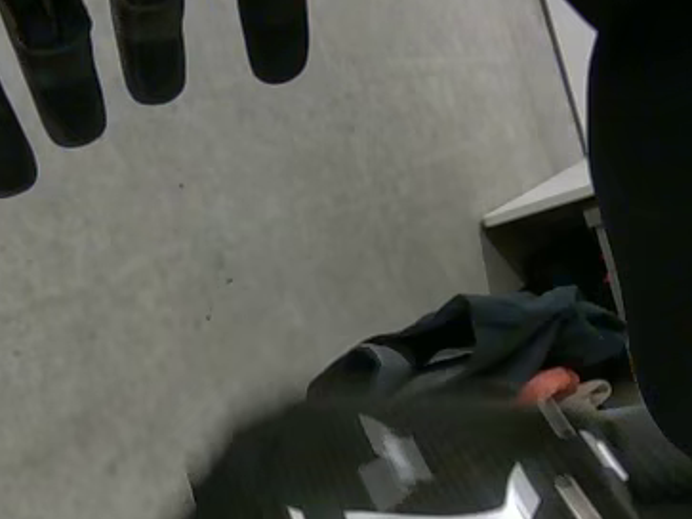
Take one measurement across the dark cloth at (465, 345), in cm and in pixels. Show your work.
Physical size ≈ 6.4 cm
Edges: (461, 296), (468, 378)
Apparent size = √((468 - 461)² + (378 - 296)²) = 82 px
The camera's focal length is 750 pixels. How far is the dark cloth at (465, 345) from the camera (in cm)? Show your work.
Depth = focal length · physical size / apparent size = 750 · 6.4 / 82 = 58.5 cm
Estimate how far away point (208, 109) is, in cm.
105.8
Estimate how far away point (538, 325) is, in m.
0.613
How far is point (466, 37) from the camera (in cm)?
188.0
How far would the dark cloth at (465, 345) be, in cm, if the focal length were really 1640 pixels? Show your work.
Depth = focal length · physical size / apparent size = 1640 · 6.4 / 82 = 128.0 cm
